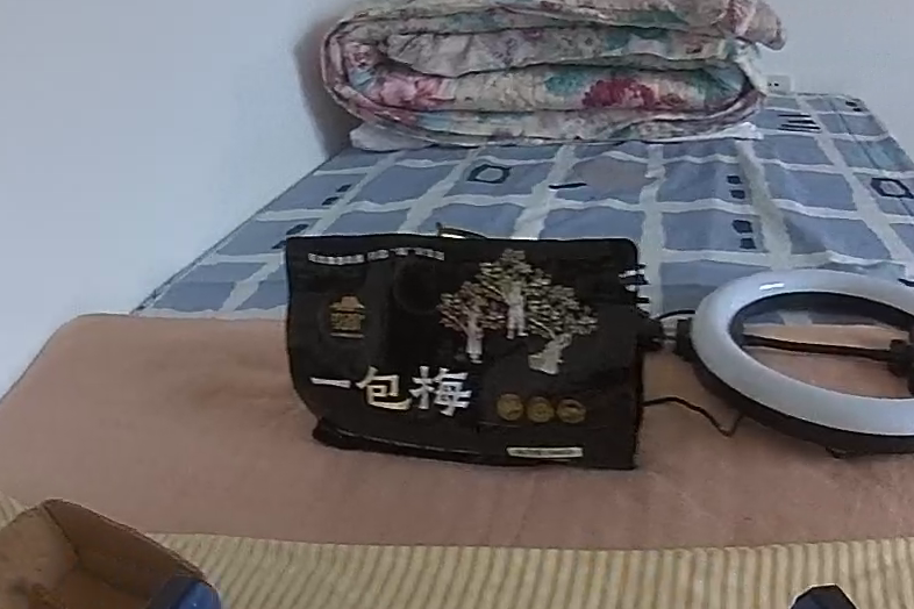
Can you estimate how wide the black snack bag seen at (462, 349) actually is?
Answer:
14.8 centimeters
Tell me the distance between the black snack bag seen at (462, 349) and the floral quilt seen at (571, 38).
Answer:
78.9 centimeters
